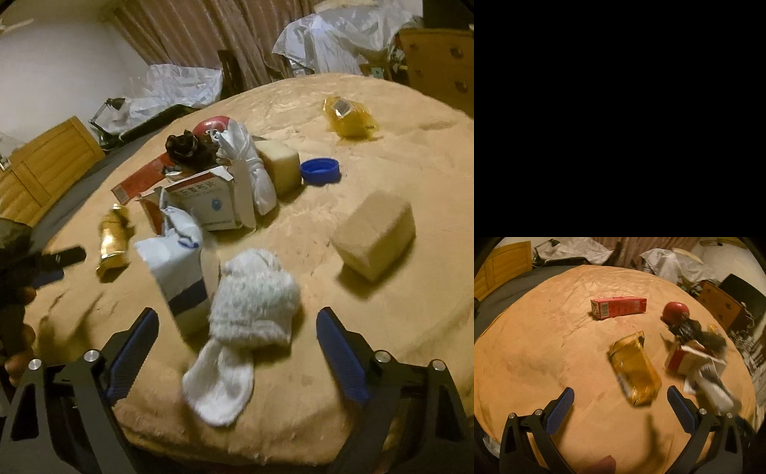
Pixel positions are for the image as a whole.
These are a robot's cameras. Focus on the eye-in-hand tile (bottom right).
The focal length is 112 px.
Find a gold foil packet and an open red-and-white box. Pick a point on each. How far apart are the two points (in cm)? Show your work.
Gold foil packet: pixel (634, 366), depth ≈ 14.3 cm
Open red-and-white box: pixel (687, 361), depth ≈ 15.9 cm
Difference in the image plane ≈ 9.2 cm
Depth difference = 15.9 - 14.3 = 1.6 cm
Distance = √(difference in the image plane² + depth difference²) = √(9.2² + 1.6²) = 9.3 cm
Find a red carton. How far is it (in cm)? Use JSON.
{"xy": [618, 307], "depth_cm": 23.9}
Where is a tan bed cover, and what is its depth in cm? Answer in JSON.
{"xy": [537, 350], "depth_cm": 15.0}
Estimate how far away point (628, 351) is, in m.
0.15
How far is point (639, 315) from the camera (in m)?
0.28
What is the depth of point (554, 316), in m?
0.21
